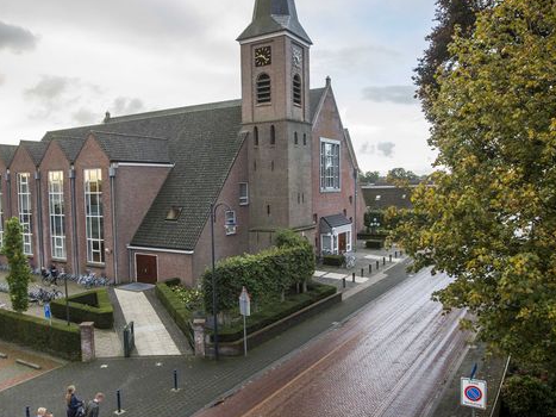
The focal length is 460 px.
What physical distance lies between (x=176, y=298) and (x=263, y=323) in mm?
5643

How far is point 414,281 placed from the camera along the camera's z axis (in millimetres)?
33122

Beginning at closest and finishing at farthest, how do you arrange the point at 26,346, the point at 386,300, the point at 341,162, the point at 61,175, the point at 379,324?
the point at 26,346 < the point at 379,324 < the point at 386,300 < the point at 61,175 < the point at 341,162

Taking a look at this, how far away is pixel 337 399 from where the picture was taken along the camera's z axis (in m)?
15.2

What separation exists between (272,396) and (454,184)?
9099 millimetres

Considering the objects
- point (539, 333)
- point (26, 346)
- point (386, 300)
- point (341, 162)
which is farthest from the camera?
point (341, 162)

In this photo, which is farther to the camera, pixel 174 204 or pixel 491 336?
pixel 174 204

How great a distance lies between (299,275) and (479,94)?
52.9ft

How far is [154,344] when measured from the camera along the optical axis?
64.1ft

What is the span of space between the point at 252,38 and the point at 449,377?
23.8 metres

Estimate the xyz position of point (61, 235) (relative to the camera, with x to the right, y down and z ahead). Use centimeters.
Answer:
(-1688, 208, 3412)

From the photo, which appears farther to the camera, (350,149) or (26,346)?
(350,149)

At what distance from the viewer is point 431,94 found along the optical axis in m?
14.1

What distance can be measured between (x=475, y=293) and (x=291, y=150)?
23017 millimetres

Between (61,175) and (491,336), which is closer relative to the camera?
(491,336)

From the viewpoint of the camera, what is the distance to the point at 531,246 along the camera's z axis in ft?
31.3

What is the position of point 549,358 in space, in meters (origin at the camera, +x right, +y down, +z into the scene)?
(5.45, 3.03, 9.69)

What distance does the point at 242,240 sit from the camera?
32614 millimetres

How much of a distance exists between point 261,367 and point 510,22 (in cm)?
1393

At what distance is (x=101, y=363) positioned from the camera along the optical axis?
17514 mm

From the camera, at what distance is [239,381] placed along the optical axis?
16396mm

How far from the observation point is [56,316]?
73.9 feet

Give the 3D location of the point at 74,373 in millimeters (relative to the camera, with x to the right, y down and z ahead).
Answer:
(-7721, 6242, 16575)
